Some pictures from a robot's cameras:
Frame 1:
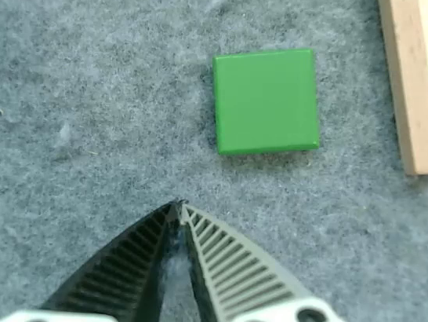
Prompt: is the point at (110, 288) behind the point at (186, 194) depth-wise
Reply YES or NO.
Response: NO.

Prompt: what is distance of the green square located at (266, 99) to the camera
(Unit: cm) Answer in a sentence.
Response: The green square located at (266, 99) lies at roughly 12.3 cm from the camera.

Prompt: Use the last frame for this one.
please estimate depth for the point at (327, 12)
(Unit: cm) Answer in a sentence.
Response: The distance between the lens and the point at (327, 12) is 13.2 cm.

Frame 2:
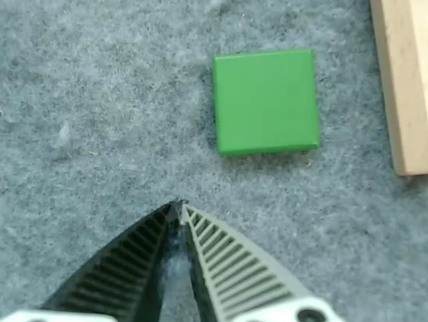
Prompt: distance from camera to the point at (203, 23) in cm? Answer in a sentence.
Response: The point at (203, 23) sits 13.5 cm from the camera.

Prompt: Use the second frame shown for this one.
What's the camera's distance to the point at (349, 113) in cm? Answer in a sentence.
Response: The range from the camera to the point at (349, 113) is 13.0 cm.

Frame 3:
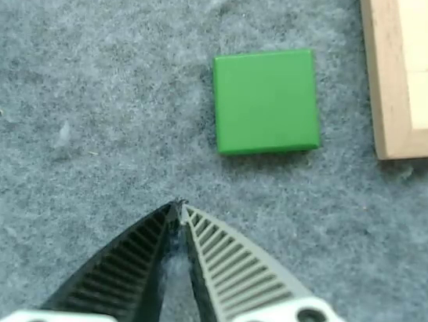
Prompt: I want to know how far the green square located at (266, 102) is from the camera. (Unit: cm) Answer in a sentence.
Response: In this image, the depth of the green square located at (266, 102) is roughly 12.3 cm.

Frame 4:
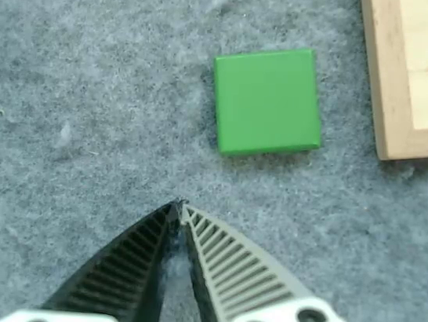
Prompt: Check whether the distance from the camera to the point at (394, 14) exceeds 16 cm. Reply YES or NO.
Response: NO.

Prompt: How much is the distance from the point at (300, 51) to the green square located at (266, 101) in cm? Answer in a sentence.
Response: Measured in 3D, the distance from the point at (300, 51) to the green square located at (266, 101) is 2.0 cm.

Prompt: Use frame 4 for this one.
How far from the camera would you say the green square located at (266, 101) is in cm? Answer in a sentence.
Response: From where the picture was taken, the green square located at (266, 101) is about 12.3 cm away.

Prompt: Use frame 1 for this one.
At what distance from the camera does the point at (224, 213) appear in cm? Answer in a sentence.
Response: From the lens, the point at (224, 213) is about 13.1 cm away.

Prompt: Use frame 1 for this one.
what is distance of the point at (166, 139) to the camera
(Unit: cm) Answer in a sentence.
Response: The point at (166, 139) sits 13.4 cm from the camera.

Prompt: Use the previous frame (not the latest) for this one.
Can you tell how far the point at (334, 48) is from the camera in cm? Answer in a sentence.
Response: The range from the camera to the point at (334, 48) is 13.1 cm.

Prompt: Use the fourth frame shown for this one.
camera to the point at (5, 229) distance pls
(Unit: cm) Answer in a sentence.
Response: The camera sees the point at (5, 229) at a depth of 13.7 cm.

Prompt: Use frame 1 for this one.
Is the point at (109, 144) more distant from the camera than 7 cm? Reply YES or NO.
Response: YES.

